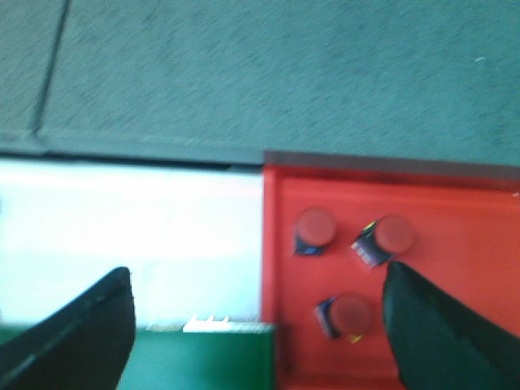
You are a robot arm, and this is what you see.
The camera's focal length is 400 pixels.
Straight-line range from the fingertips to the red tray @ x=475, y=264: 41.2 centimeters.
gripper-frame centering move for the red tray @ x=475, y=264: Right: 23.7 centimeters and down: 16.7 centimeters.
